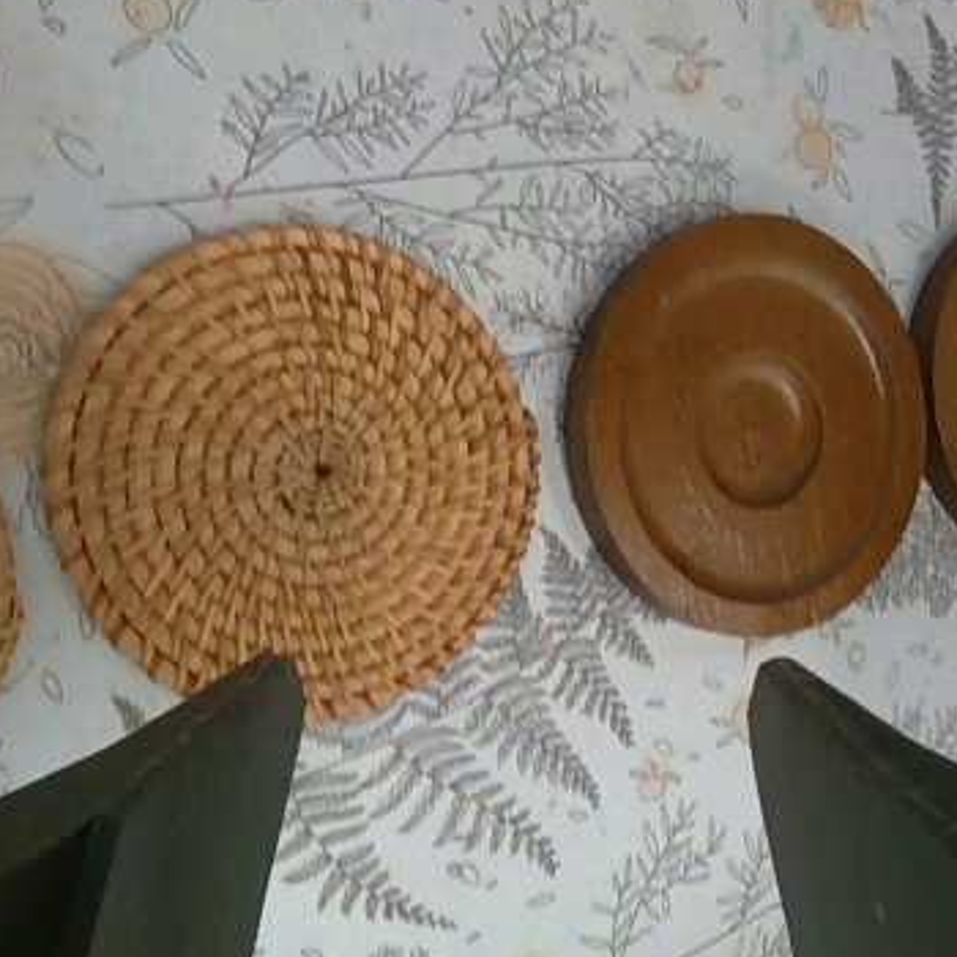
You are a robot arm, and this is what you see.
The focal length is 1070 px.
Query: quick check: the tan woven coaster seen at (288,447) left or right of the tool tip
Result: Left.
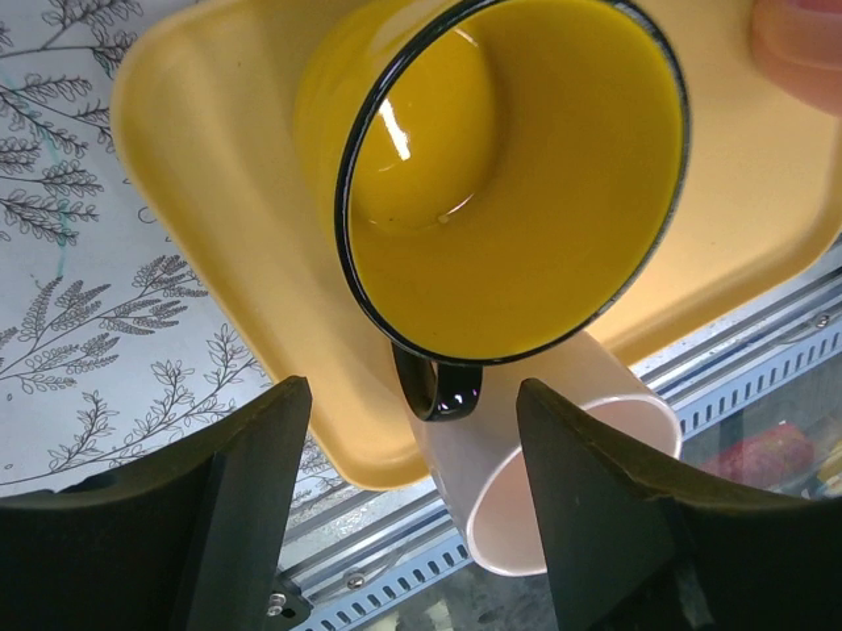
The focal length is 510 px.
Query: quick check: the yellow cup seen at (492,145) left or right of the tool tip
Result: Right.
